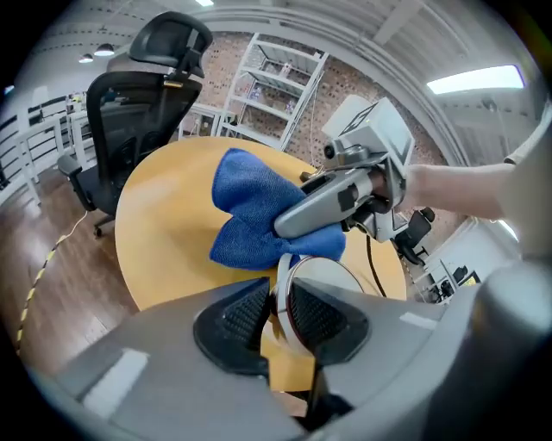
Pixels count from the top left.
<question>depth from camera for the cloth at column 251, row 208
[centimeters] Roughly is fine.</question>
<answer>Somewhere near 12 centimeters.</answer>
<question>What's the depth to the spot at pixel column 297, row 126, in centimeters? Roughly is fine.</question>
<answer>The camera is 192 centimeters from the spot at pixel column 297, row 126.</answer>
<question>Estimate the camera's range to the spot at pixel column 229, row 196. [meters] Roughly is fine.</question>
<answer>Looks like 0.12 meters.</answer>
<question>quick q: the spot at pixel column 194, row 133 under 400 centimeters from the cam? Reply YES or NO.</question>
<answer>YES</answer>
